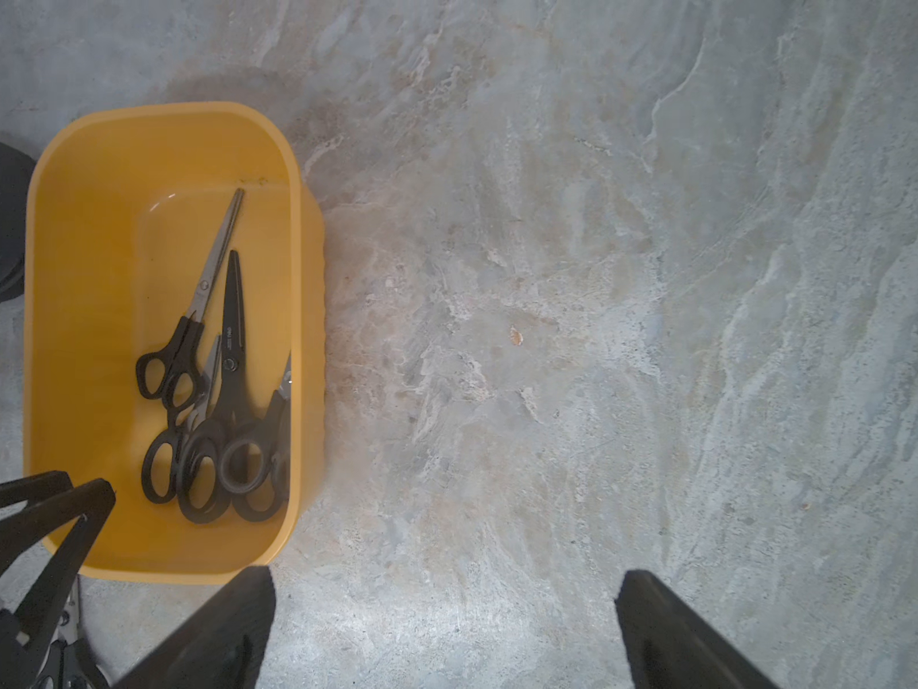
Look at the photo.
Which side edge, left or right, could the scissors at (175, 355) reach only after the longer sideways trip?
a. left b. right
b. right

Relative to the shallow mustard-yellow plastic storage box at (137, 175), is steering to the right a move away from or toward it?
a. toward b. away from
b. away from

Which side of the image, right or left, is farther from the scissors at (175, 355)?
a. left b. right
b. right

